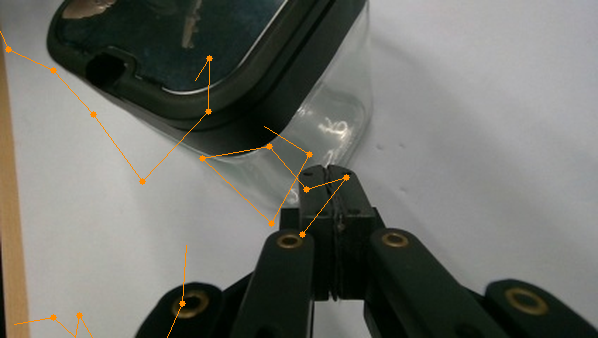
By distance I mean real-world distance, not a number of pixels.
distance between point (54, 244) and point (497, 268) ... 21.2 centimeters
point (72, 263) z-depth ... 15.6 centimeters
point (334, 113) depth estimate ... 15.2 centimeters
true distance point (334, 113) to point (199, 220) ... 8.5 centimeters
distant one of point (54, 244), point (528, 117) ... Point (54, 244)
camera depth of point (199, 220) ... 14.9 centimeters
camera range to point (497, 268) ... 11.2 centimeters
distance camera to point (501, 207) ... 11.9 centimeters
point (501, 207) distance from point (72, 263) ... 20.2 centimeters
